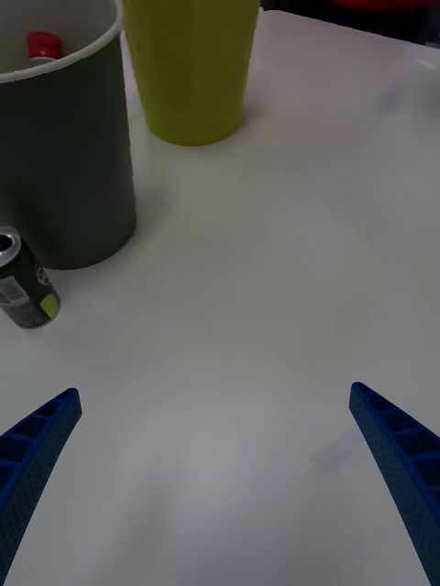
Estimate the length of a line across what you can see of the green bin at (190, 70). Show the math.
Actual size ≈ 15.9 cm
Opposite edges: (134, 73), (247, 73)
Size in the image = 247 - 134 = 113 px
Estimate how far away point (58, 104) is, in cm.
26.3
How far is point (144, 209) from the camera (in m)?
0.48
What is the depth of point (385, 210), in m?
0.49
